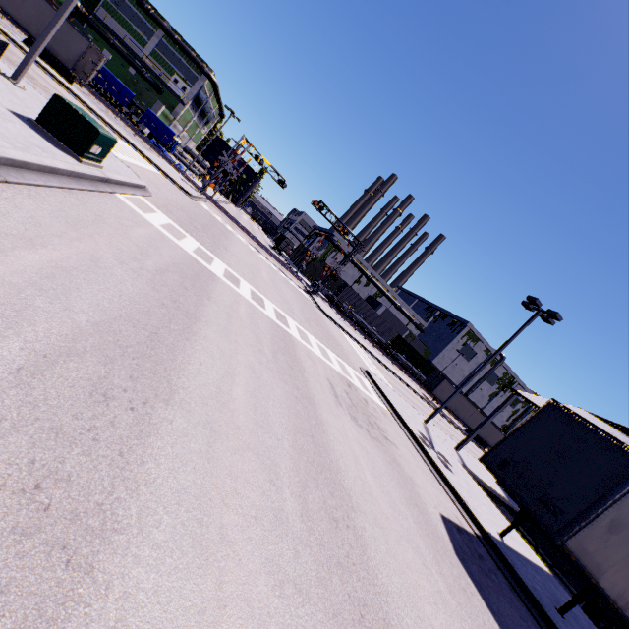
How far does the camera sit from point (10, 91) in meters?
9.67

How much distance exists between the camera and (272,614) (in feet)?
9.67

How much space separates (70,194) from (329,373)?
972cm

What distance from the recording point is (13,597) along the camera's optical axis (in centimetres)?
186

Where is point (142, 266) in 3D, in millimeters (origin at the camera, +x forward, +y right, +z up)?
(7227, -3941, 1095)

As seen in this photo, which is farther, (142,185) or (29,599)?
(142,185)

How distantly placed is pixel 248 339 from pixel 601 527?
9613 millimetres

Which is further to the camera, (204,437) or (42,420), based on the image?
(204,437)

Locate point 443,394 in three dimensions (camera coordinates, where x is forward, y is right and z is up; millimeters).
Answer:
(42250, 17362, -10761)

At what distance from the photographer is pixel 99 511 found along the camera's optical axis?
2562 millimetres

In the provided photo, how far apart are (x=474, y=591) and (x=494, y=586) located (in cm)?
170

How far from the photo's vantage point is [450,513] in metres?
9.66

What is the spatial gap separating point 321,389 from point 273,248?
56548 mm

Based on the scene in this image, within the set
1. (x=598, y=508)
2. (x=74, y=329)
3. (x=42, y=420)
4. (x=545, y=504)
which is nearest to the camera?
(x=42, y=420)

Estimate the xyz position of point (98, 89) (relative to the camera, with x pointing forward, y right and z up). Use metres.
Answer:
(42.06, -28.85, 30.04)

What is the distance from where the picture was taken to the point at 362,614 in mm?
3764

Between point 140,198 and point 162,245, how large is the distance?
4.37m

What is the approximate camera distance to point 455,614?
17.4 feet

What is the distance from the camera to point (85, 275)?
518cm

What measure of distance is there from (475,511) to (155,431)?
11853mm

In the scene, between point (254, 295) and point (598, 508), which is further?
point (254, 295)

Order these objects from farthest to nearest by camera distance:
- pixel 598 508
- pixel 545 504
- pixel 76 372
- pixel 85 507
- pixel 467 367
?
pixel 467 367 → pixel 545 504 → pixel 598 508 → pixel 76 372 → pixel 85 507

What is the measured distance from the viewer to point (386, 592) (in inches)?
175
